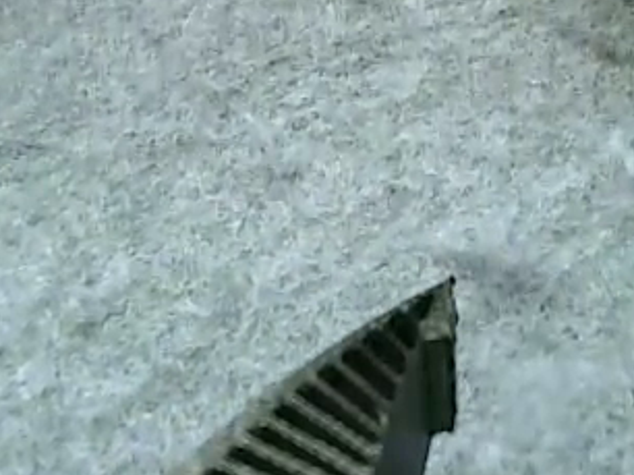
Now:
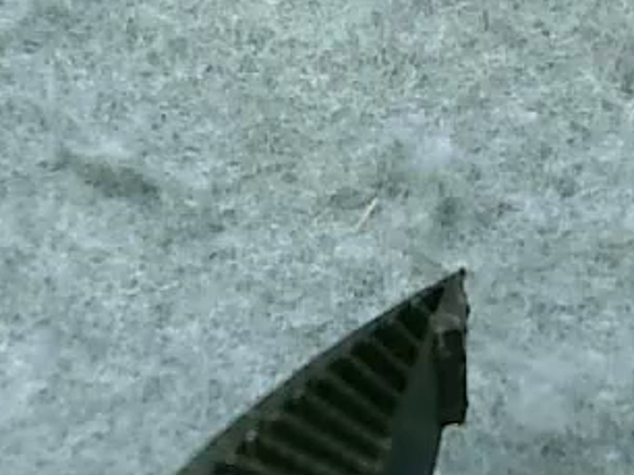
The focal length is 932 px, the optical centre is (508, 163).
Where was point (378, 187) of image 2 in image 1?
out of view
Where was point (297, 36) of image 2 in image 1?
hidden
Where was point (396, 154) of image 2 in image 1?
[459, 461]
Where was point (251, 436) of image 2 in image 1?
on the gripper
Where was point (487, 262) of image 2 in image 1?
out of view
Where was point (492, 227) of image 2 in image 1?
out of view
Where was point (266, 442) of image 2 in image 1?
on the gripper
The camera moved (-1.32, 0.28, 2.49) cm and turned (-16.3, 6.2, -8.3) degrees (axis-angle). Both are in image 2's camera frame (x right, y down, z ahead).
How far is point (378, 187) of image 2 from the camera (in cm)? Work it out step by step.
Same point in image 1: out of view, so can't triangulate
Depth by eye: about 14.5 cm
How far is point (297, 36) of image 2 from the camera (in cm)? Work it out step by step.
Same point in image 1: hidden, so can't triangulate
Depth by eye: about 15.0 cm
